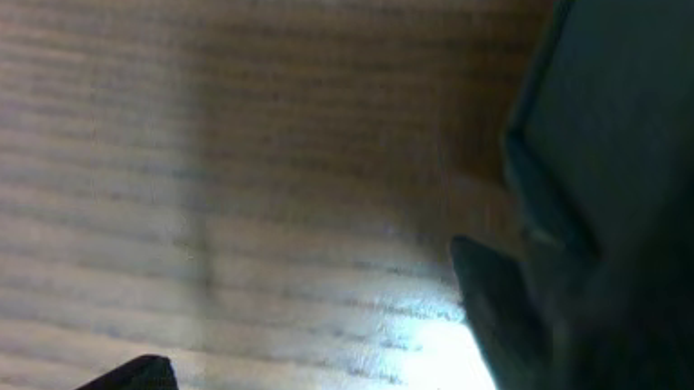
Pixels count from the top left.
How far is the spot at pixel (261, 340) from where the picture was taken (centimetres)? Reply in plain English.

The spot at pixel (261, 340) appears at a camera distance of 11.8cm.

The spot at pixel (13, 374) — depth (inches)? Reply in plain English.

The distance from the camera to the spot at pixel (13, 374) is 5.2in.

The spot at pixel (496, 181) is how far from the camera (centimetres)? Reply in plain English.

The spot at pixel (496, 181) sits 10.1cm from the camera.

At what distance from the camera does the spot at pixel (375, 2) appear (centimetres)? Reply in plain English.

From the lens, the spot at pixel (375, 2) is about 9.8cm away.

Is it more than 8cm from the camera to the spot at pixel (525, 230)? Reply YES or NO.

YES

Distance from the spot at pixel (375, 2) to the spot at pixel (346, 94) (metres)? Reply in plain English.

Going straight from the spot at pixel (346, 94) to the spot at pixel (375, 2) covers 0.016m.

